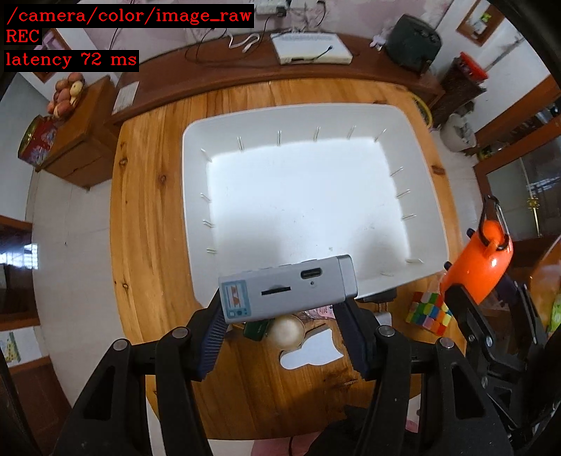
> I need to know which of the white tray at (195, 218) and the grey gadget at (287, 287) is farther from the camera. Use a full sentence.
In this photo, of the white tray at (195, 218) and the grey gadget at (287, 287), the more distant one is the white tray.
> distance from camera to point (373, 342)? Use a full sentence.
Relative to the camera, point (373, 342) sits at a depth of 6.9 centimeters.
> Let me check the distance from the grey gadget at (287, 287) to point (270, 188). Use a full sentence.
The real-world distance between the grey gadget at (287, 287) and point (270, 188) is approximately 23.1 centimeters.
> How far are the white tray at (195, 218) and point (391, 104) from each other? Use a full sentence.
Taking depth into account, the white tray at (195, 218) and point (391, 104) are 41.6 centimeters apart.
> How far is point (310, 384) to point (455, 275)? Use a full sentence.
The vector from point (310, 384) to point (455, 275) has a length of 26.5 centimeters.
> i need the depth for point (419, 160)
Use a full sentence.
Point (419, 160) lies at roughly 24.0 centimeters from the camera.
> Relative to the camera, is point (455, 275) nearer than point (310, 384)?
yes
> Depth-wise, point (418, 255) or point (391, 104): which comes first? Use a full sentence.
Of point (418, 255) and point (391, 104), the camera is closer to point (418, 255).
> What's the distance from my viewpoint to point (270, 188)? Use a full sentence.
Along the camera's viewing axis, point (270, 188) is 29.9 centimeters out.
